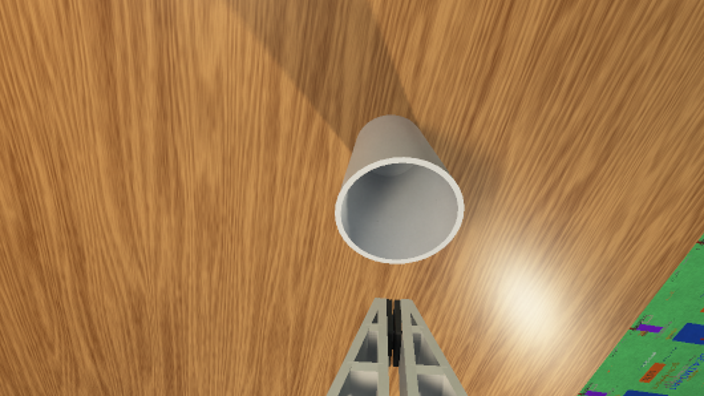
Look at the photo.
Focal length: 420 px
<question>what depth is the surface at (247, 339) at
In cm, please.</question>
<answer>Roughly 38.7 cm.</answer>
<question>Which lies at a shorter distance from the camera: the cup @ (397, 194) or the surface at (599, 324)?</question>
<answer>The cup @ (397, 194).</answer>
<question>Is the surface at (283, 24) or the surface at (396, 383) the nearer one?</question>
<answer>The surface at (283, 24).</answer>
